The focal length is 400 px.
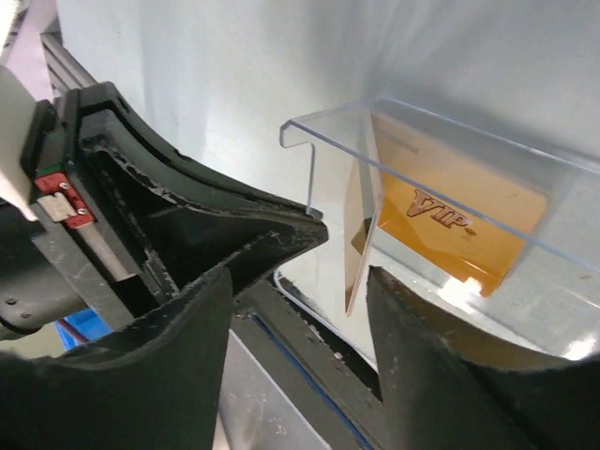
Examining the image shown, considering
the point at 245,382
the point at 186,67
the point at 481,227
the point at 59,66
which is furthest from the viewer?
the point at 59,66

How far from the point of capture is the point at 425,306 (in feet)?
0.335

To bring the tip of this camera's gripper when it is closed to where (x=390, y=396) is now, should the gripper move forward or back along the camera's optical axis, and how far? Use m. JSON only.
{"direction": "back", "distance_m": 0.046}

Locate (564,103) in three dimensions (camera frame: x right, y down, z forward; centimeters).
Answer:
(9.5, -4.4, 14.3)

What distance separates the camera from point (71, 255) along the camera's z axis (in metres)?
0.131

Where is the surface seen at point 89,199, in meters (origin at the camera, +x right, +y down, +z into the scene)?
(-0.065, -0.008, 0.124)

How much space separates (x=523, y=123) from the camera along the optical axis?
0.156 metres

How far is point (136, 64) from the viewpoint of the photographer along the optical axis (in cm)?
36.6

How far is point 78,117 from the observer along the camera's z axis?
13.9cm

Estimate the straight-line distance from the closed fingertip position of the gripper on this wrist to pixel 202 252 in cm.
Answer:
5.2

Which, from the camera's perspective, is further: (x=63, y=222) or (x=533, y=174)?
(x=533, y=174)

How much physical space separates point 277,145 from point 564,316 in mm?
192

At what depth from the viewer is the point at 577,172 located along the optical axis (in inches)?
5.86

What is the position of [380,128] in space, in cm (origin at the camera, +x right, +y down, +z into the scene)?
(4.1, -4.9, 20.5)

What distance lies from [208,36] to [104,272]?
199 millimetres

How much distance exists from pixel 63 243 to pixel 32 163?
1.02 inches

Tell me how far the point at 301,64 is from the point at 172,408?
19.7cm

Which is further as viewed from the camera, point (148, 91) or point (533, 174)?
point (148, 91)

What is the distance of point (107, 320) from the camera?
0.153m

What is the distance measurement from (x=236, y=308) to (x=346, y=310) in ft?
0.527

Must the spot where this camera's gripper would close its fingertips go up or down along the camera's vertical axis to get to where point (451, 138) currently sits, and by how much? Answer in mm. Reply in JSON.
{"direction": "up", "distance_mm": 56}

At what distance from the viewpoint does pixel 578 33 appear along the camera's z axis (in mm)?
133

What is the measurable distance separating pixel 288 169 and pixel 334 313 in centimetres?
11.1

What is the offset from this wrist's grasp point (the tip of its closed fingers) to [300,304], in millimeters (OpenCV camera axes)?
(1, 46, 174)

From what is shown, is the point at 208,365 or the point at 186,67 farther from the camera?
the point at 186,67

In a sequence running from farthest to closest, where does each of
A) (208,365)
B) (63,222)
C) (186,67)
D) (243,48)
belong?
(186,67) → (243,48) → (63,222) → (208,365)

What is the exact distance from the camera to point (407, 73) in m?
0.182
